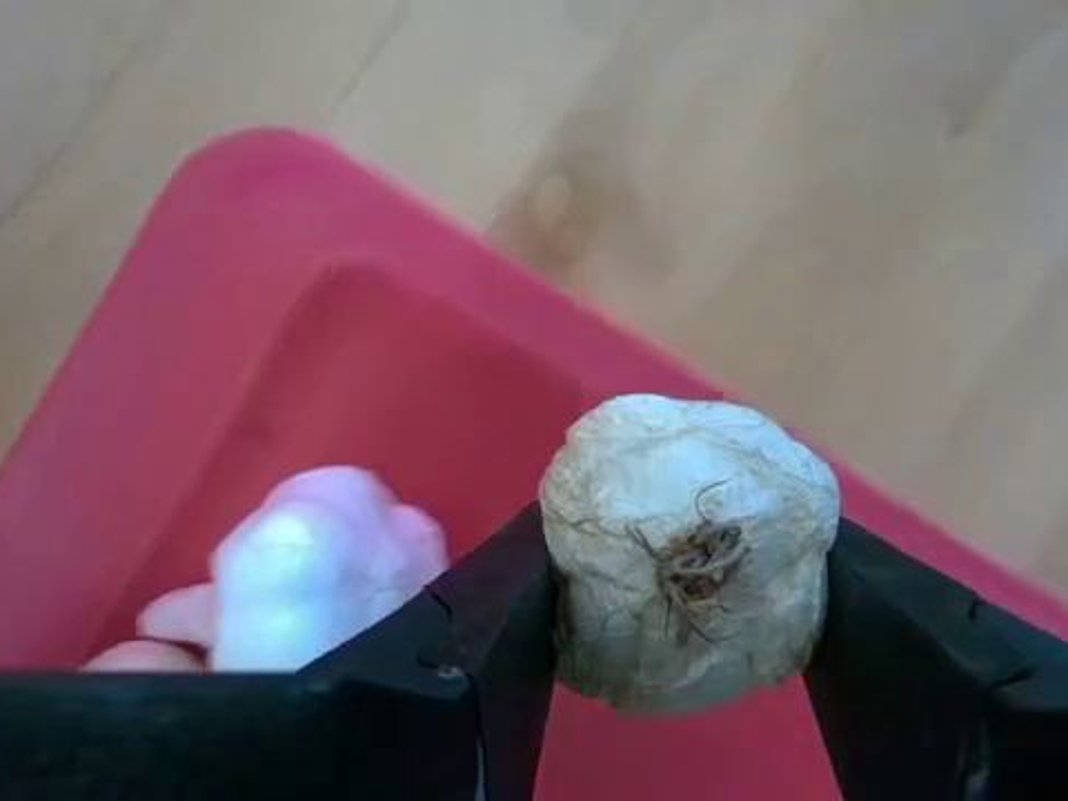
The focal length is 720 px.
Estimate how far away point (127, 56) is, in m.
0.175
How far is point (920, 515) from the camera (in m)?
0.219
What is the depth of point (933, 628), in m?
0.066
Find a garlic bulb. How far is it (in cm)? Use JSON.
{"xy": [686, 492], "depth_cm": 8.8}
